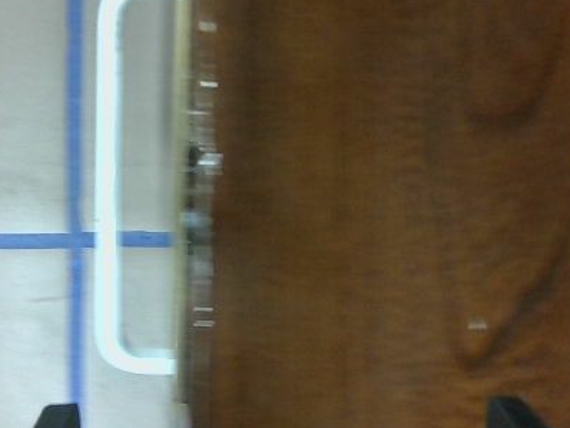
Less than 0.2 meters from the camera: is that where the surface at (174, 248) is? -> nope
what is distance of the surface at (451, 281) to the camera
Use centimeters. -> approx. 26.6 centimeters
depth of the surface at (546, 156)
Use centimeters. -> approx. 26.8 centimeters
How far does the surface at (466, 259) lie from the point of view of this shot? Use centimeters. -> approx. 26.6 centimeters
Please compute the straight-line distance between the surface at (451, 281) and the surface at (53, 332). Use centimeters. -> approx. 27.5 centimeters
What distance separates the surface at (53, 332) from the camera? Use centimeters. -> approx. 42.9 centimeters
